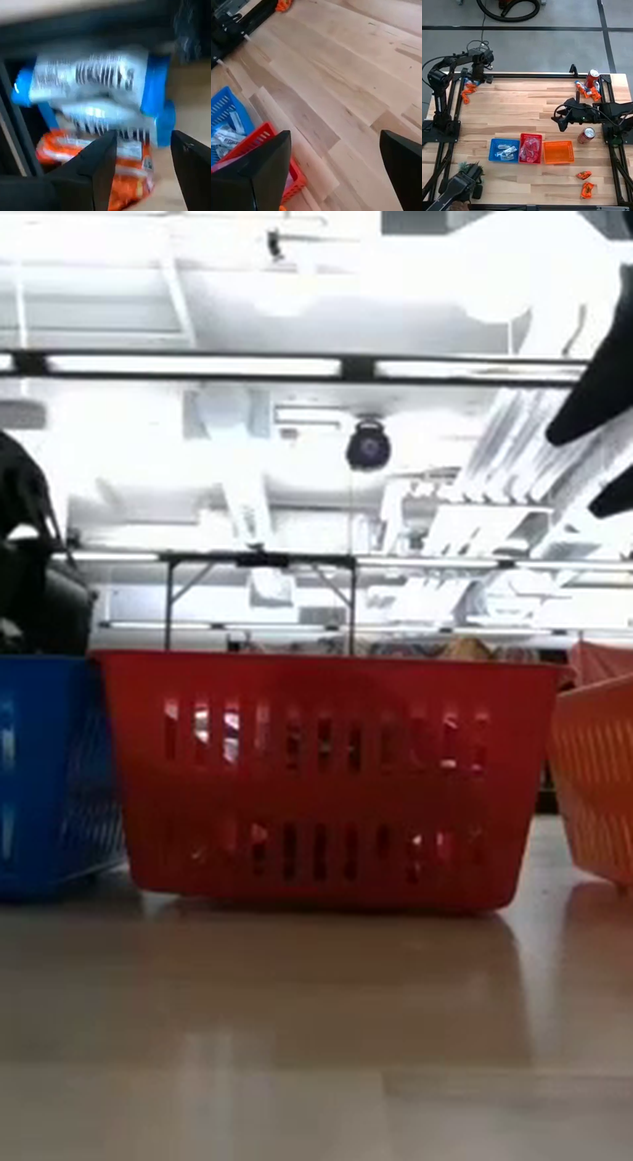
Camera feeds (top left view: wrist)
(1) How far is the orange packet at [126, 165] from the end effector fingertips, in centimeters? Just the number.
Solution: 2.5
